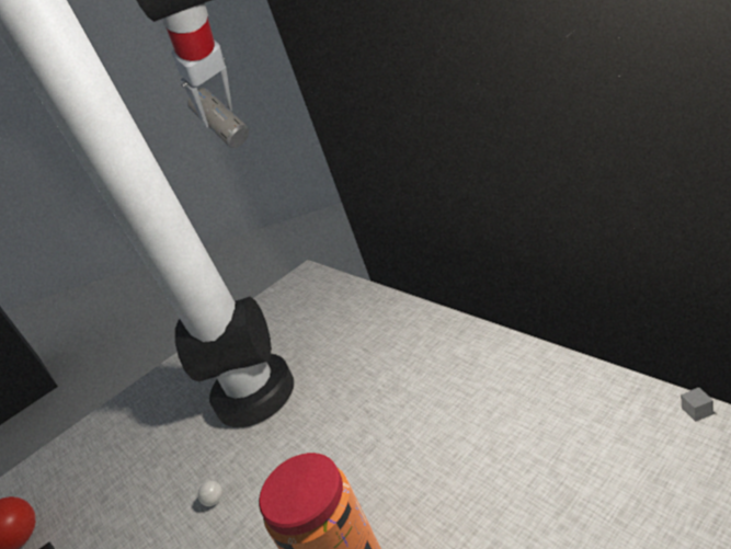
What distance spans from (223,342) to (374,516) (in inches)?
11.36

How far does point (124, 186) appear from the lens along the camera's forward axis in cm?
61.2

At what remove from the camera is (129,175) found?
610mm

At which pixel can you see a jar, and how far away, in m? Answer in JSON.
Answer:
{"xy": [320, 524], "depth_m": 0.478}

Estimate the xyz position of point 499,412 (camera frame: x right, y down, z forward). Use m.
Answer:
(0.159, 0.164, 0.681)

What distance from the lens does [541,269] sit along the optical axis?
879mm

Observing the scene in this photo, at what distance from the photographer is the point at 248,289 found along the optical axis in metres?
2.842

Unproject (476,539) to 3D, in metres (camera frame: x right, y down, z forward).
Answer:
(0.107, 0.257, 0.560)

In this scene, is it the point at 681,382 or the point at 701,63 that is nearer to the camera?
the point at 701,63

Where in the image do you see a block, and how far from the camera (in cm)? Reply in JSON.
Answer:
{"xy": [697, 404], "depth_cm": 58.4}

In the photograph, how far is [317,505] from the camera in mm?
479

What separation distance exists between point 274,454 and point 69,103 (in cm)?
47.7

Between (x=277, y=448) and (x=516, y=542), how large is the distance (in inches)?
12.82

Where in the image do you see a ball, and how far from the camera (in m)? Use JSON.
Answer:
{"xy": [209, 493], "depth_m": 0.682}

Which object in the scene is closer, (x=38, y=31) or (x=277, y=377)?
(x=38, y=31)

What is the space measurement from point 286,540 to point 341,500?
0.056 m

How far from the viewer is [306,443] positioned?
0.735m

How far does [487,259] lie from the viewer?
37.82 inches

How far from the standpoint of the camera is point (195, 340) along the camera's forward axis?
0.746 meters

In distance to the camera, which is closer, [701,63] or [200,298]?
[701,63]
